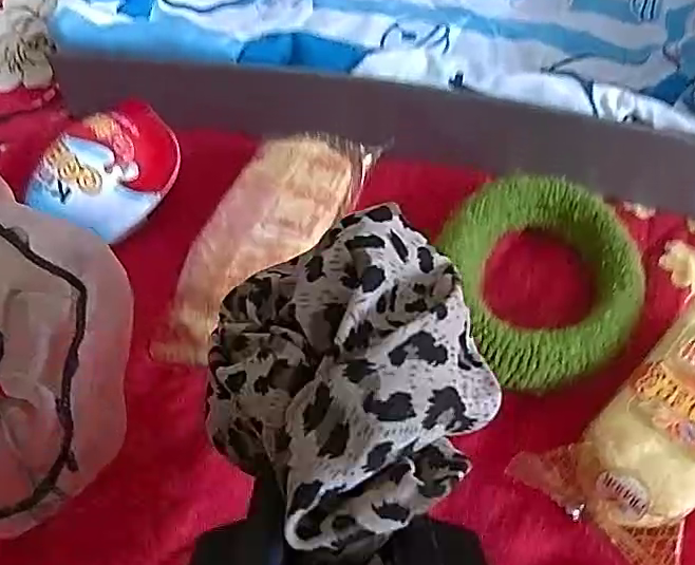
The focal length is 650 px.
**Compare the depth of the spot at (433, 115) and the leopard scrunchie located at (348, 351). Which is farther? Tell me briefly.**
The spot at (433, 115) is farther.

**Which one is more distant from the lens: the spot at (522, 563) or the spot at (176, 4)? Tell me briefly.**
The spot at (176, 4) is farther.

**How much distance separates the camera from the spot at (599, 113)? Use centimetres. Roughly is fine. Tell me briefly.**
22 centimeters.

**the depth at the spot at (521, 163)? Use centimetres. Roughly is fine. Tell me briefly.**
Depth: 24 centimeters.

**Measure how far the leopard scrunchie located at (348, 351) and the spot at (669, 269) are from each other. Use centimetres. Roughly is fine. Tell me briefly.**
Estimated: 16 centimeters.

